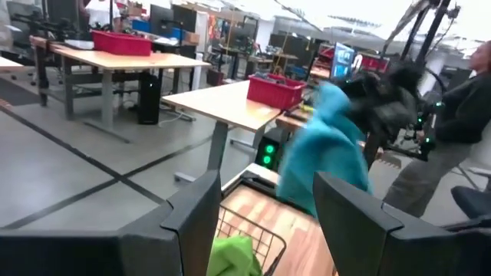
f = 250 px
Is the green towel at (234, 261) sitting left or right of the fingertips?
(A) left
(B) right
=> A
Report the distance the green towel lies ahead of the fingertips along the gripper's heading.
(A) 880 millimetres
(B) 93 millimetres
(C) 417 millimetres
(D) 197 millimetres
=> D
How far above or below the gripper's pointing line does the green towel sit in the in-hand camera?
(A) 251 millimetres down
(B) 251 millimetres up
=> A
